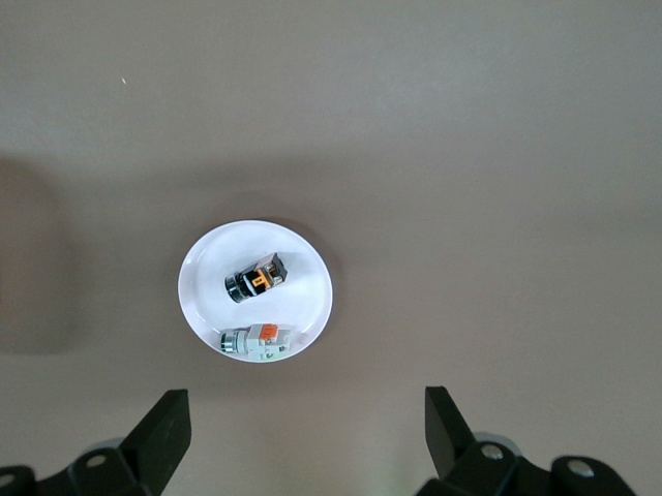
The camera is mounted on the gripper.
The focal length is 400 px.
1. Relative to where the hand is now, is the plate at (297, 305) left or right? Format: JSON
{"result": "left"}
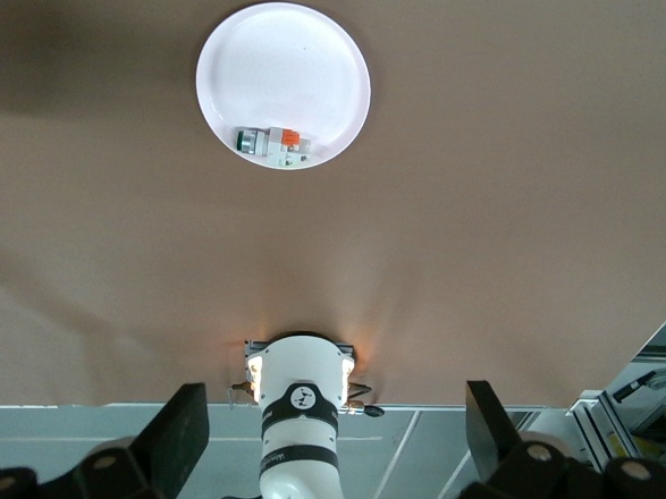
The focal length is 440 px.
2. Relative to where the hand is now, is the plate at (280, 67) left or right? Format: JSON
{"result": "left"}
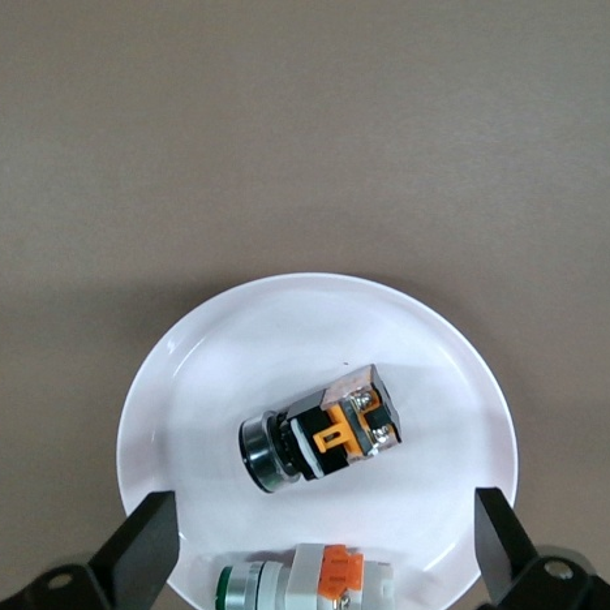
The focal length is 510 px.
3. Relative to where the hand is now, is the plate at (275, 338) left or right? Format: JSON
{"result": "left"}
